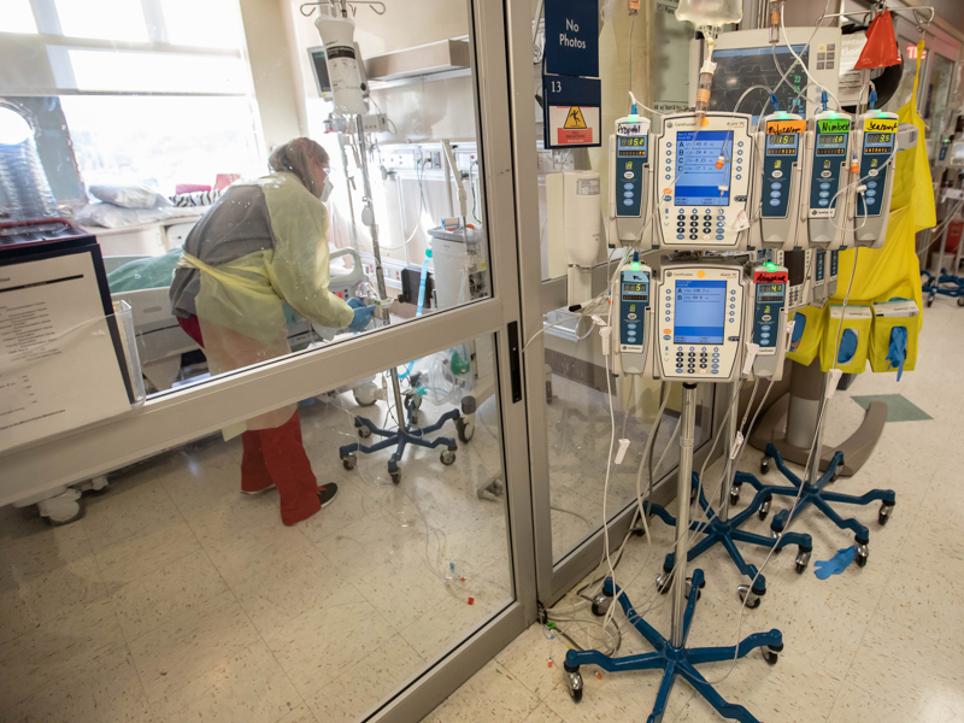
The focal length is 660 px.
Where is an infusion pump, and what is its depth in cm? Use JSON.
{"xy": [703, 181], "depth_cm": 109.0}
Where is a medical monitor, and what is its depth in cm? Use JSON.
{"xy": [768, 70], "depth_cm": 153.0}
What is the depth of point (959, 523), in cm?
186.4
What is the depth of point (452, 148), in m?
1.306
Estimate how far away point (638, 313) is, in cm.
114.7
